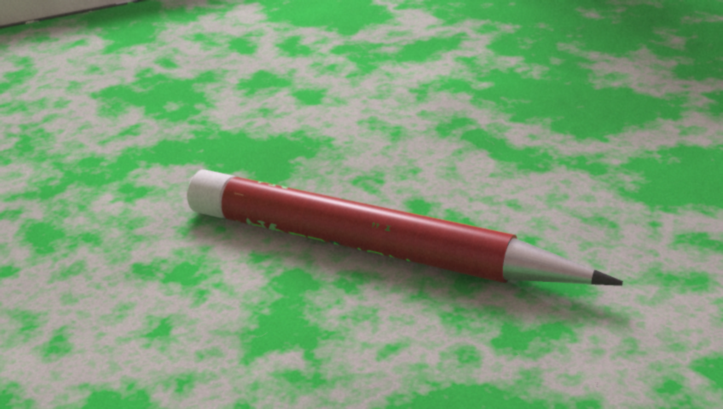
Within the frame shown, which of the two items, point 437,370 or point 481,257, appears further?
point 481,257

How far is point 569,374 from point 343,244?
7.9 cm

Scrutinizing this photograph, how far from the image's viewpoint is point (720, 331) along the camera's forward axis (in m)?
0.249

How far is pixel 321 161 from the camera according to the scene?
33.7 centimetres

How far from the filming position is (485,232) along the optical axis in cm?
26.9

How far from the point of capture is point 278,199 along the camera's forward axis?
292 mm

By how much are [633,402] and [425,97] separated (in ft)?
0.575

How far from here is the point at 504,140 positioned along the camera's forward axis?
1.125 feet

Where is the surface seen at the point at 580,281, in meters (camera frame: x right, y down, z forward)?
(0.058, 0.020, 0.260)

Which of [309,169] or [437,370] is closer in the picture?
[437,370]

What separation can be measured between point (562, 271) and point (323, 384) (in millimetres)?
71

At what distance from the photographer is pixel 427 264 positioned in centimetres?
27.6

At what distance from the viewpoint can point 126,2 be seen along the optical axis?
0.484m

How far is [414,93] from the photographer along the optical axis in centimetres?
38.0

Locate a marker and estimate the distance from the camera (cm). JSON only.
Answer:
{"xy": [384, 231], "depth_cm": 27.7}

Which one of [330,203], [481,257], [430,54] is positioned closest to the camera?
[481,257]

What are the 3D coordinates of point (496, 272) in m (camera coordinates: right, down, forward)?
(0.036, 0.018, 0.265)

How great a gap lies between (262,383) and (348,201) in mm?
67
